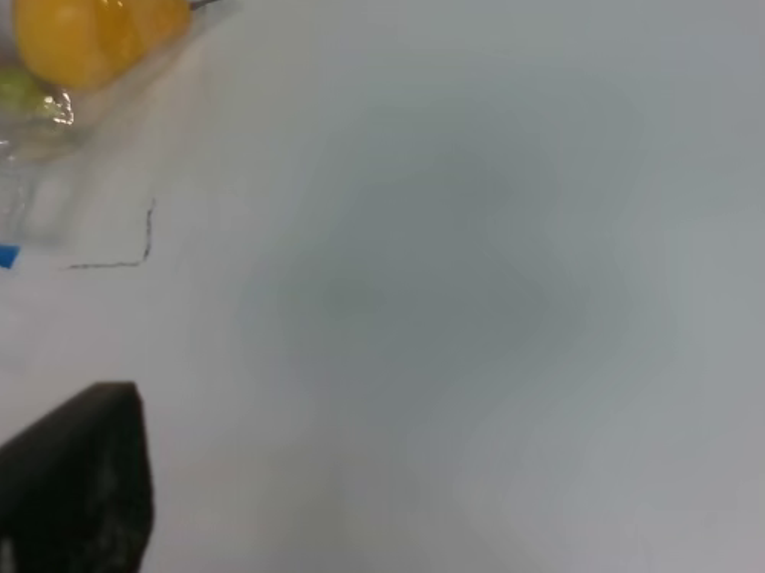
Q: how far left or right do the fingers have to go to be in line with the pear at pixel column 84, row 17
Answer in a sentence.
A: The lateral move that lines the hand up with the pear at pixel column 84, row 17 is 188 millimetres to the left.
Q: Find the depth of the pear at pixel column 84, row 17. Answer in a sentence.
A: The distance from the camera to the pear at pixel column 84, row 17 is 485 millimetres.
